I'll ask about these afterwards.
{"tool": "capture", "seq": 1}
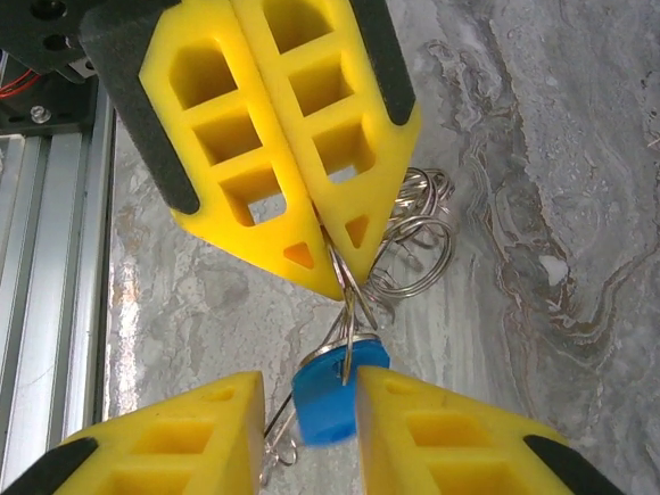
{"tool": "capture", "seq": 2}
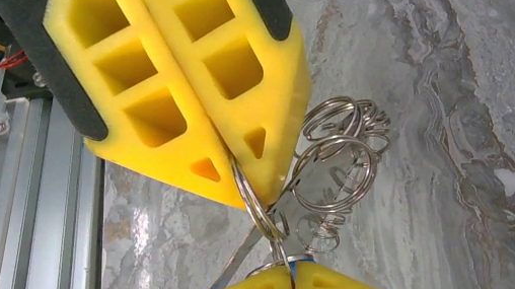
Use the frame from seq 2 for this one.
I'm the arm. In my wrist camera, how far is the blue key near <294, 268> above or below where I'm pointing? up: 8 millimeters
